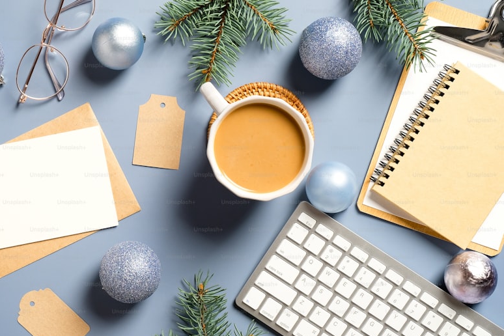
The white ceramic mug at pixel x=221, y=117 is roughly ninety-three millimetres across.
The physical width of the glitter texture bauble at pixel x=129, y=271 comes out to fifty-eight millimetres.
The maximum extent of the keyboard key at pixel x=275, y=288 is roughly forty-two millimetres.
The camera is separated from the kraft paper envelope at pixel x=47, y=247 by seven hundred twenty-seven millimetres.
